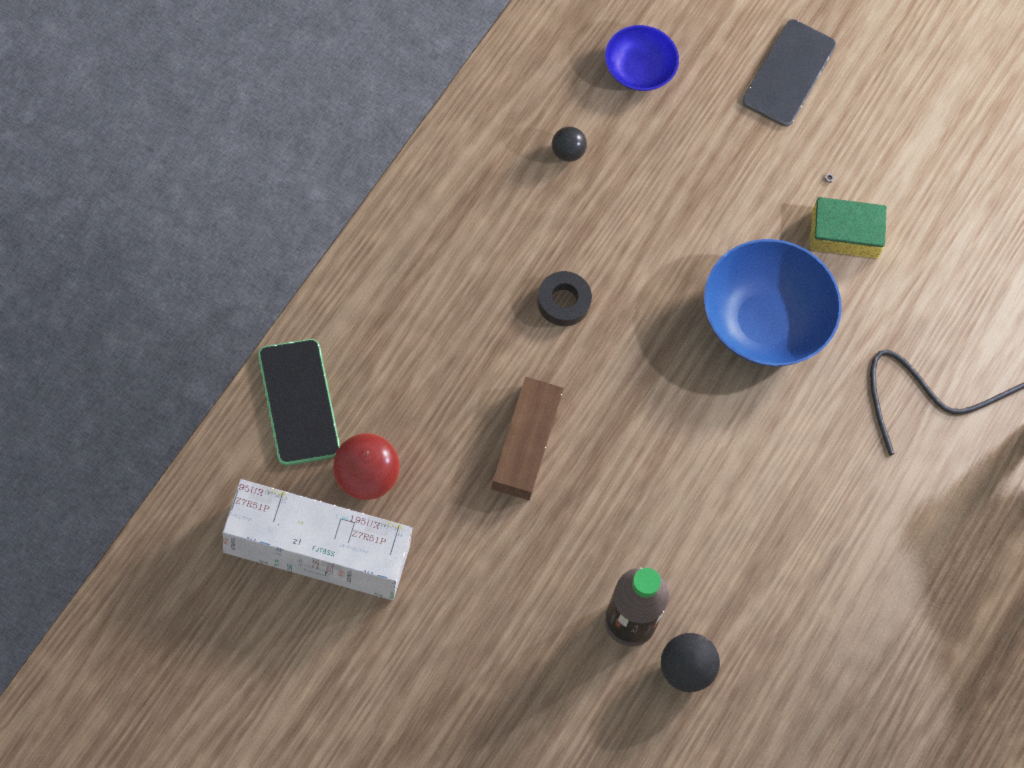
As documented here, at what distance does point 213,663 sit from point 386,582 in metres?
0.214

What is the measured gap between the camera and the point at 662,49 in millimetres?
3330

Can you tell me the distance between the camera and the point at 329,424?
122.07 inches

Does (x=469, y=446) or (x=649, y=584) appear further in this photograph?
(x=469, y=446)

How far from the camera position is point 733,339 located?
318.4 centimetres

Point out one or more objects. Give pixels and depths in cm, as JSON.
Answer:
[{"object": "bowl", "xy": [772, 302], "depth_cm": 321.6}]

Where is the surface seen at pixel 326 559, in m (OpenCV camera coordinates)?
(-0.207, 0.196, 2.972)

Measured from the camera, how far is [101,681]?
9.732 feet

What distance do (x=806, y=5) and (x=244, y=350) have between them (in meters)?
1.128

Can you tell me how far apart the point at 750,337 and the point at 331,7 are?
138.5 cm

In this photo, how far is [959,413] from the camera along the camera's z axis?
3.180 metres

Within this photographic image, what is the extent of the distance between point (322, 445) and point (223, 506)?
13.5 centimetres

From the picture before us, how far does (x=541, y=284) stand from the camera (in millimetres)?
3182

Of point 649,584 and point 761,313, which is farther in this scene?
point 761,313

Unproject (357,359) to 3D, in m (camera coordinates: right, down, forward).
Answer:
(-0.182, -0.029, 3.144)

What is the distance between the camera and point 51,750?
2.931 m

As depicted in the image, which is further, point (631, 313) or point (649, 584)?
point (631, 313)

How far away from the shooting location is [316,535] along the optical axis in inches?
117.41
